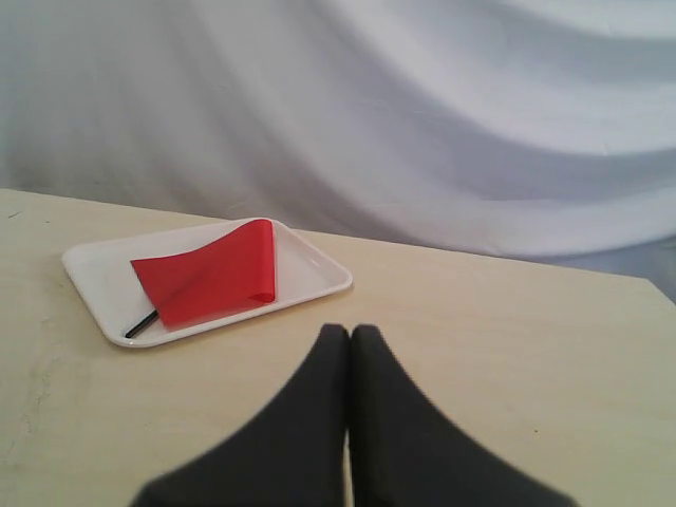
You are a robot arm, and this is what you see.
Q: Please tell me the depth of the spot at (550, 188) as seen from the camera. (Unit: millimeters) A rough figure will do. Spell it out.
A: one thousand two hundred seventy-one millimetres
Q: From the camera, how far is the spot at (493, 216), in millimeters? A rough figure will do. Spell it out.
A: one thousand three hundred thirteen millimetres
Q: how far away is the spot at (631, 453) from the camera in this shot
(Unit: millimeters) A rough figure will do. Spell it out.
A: four hundred thirteen millimetres
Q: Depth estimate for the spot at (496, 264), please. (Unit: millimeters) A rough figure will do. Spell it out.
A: six hundred ninety-eight millimetres
